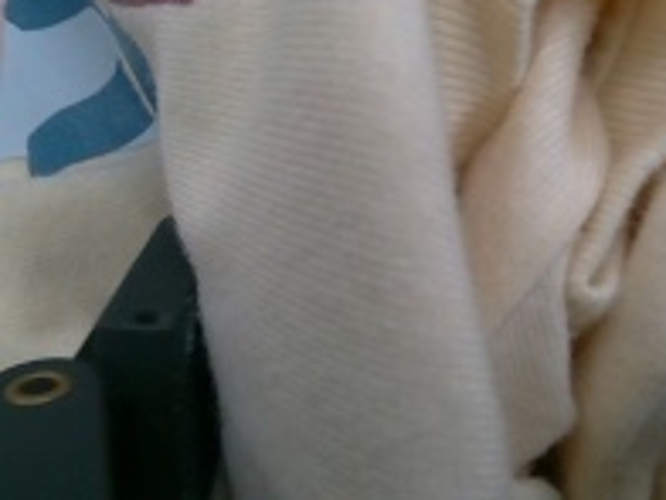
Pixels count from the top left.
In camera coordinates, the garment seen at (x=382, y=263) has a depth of 0.063 metres.
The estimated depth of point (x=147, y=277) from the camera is 0.082 metres.
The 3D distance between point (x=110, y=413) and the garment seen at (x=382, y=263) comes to 0.034 metres.
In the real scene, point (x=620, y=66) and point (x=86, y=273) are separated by 0.070 metres, point to point.
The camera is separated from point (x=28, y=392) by 0.073 metres.
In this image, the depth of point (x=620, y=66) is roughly 0.068 metres.
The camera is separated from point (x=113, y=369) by 0.075 metres.
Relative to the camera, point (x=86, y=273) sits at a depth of 0.099 metres.
